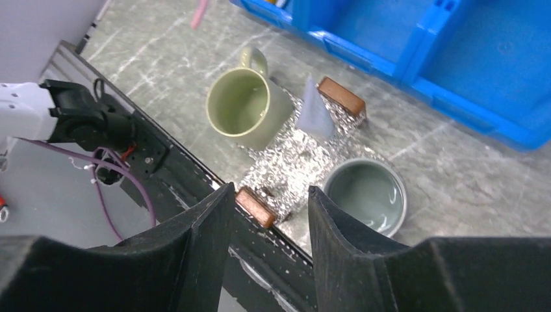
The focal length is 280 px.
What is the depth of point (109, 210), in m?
0.52
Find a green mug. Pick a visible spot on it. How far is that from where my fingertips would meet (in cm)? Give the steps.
Where the fingertips would meet: at (269, 190), depth ≈ 14.9 cm
Green mug: at (249, 105), depth ≈ 44.5 cm
Ahead = object depth − fingertip depth = 44.5 − 14.9 = 29.6 cm
Right of the fingertips ≈ -4.3 cm
Down from the fingertips ≈ -9.6 cm
Total distance = √(ahead² + right² + down²) = √(29.6² + (-4.3)² + (-9.6)²) = 31.4 cm
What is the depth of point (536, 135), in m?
0.28
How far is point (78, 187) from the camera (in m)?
0.55
